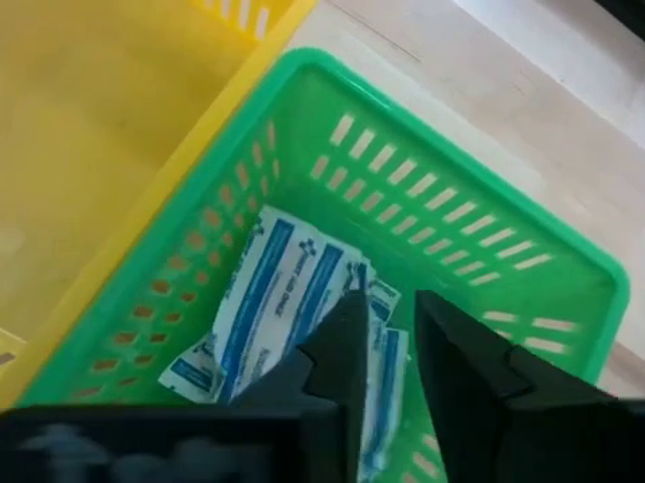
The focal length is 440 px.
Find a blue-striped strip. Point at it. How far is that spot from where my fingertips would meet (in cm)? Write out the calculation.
Where the fingertips would meet: at (401, 316), depth ~ 10.9 cm
Blue-striped strip: at (274, 248), depth ~ 14.4 cm
Forward = object depth - fingertip depth = 14.4 - 10.9 = 3.5 cm
Right of the fingertips ~ -3.8 cm
Down from the fingertips ~ -1.6 cm
Straight-line distance = sqrt(forward**2 + right**2 + down**2) = sqrt(3.5**2 + (-3.8)**2 + (-1.6)**2) = 5.4 cm
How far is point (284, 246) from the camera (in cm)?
14.4
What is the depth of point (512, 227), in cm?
12.7
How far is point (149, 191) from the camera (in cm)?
9.5
